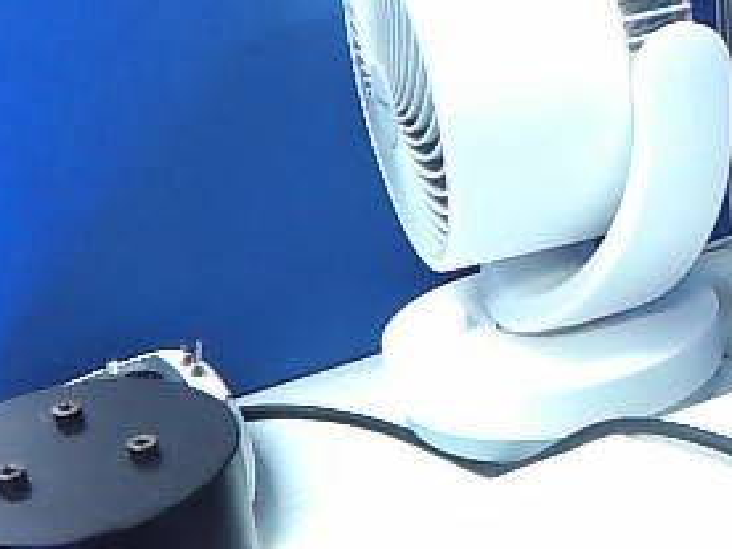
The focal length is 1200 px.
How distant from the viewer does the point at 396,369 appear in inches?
28.58

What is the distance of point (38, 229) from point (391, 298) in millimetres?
235

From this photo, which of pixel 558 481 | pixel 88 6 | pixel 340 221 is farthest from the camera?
pixel 340 221

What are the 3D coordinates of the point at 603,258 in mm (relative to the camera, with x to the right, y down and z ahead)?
(126, -9, 632)

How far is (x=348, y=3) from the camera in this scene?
2.283ft

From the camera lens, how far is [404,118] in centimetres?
66.1

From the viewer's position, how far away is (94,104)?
0.756 meters

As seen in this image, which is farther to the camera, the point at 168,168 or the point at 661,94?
the point at 168,168

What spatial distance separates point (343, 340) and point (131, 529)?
63.3 cm

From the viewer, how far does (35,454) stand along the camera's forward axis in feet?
0.776

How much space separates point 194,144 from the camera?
77.9 centimetres

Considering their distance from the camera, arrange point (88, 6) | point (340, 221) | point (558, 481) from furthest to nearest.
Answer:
point (340, 221)
point (88, 6)
point (558, 481)

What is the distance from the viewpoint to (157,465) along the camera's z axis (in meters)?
0.230

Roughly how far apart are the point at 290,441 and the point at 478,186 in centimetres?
23.3

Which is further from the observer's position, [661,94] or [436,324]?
[436,324]

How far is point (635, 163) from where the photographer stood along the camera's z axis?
1.961ft

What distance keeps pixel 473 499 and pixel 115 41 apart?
369 mm

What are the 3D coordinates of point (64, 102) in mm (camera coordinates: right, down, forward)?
(-179, -102, 752)

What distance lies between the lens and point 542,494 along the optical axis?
21.44 inches

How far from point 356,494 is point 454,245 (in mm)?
154

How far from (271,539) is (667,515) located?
234 millimetres

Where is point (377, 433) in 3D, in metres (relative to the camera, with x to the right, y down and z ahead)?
(0.007, 0.097, 0.733)
